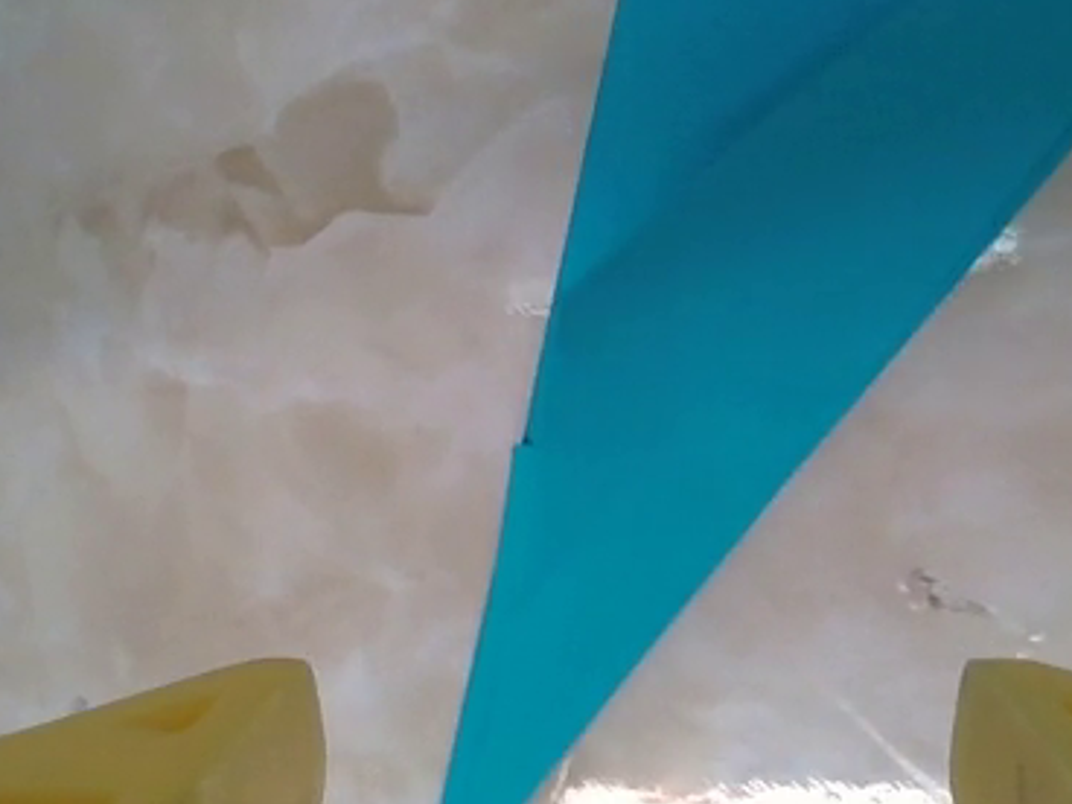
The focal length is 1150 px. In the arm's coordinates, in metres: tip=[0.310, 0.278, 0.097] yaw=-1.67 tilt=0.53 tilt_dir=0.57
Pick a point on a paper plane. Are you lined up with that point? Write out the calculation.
Paper plane: pixel (822, 269)
Spot straight below the gripper: (837, 485)
Gap right in the picture ~ -0.002 m
Gap up in the picture ~ 0.034 m
Picture right, in the arm's axes = (cos(yaw), sin(yaw)) = (cos(-1.67), sin(-1.67)) = (-0.099, -0.995)
Picture up, in the arm's axes = (-sin(yaw), cos(yaw)) = (0.995, -0.099)
Move = gap right * picture right + gap up * picture up = -0.002 * (-0.099, -0.995) + 0.034 * (0.995, -0.099) = (0.034, -0.001) m
New position = tip + move = (0.310, 0.278) + (0.034, -0.001) = (0.344, 0.277) m
Length of the move = sqrt(0.034**2 + (-0.001)**2) = 0.034 m
Lined up (within 0.02 m)? 0.034 >= 0.02, so no
